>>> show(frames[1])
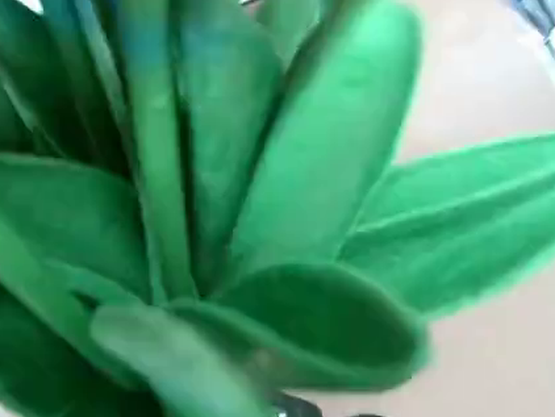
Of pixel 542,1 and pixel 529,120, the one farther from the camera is pixel 542,1.
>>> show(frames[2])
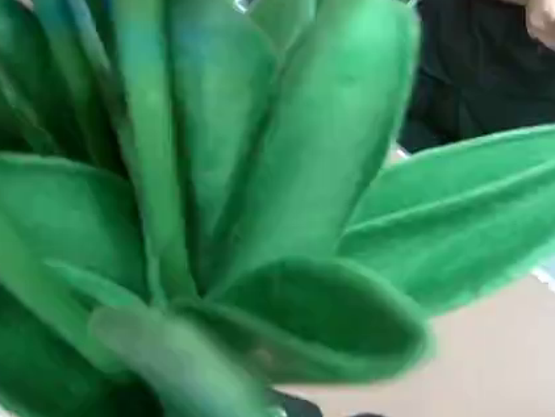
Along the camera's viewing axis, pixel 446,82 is 43.0in out.
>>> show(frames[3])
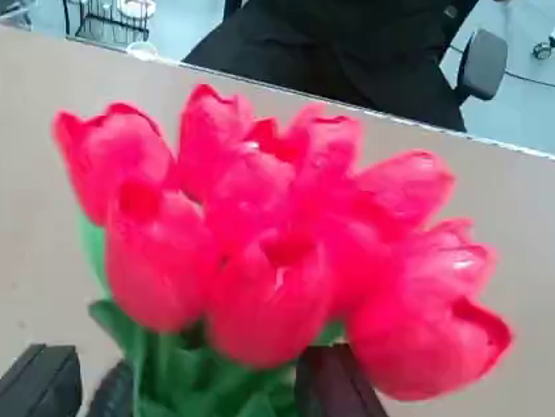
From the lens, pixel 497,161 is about 28.1in away.
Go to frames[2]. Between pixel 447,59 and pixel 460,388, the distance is 26.2in.
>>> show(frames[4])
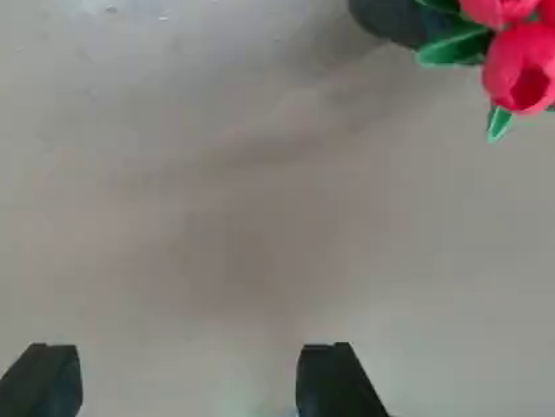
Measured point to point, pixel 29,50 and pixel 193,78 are 6.5in apart.
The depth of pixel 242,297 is 24.2in.
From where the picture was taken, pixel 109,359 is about 24.9in away.
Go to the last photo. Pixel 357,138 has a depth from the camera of 21.7in.
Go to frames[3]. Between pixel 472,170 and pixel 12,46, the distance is 24.1in.
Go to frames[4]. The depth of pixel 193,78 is 19.9in.
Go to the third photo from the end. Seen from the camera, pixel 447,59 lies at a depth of 42.5in.
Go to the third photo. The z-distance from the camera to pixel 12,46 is 23.7in.
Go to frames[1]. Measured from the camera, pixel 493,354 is 26.5in away.
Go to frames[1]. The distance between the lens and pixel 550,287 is 27.7in.
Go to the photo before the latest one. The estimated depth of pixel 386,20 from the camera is 39.0in.
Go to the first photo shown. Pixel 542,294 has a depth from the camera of 27.5in.
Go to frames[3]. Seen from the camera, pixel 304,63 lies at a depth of 41.2in.
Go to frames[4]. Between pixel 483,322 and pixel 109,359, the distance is 18.6in.
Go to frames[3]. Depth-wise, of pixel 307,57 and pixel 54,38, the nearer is pixel 54,38.
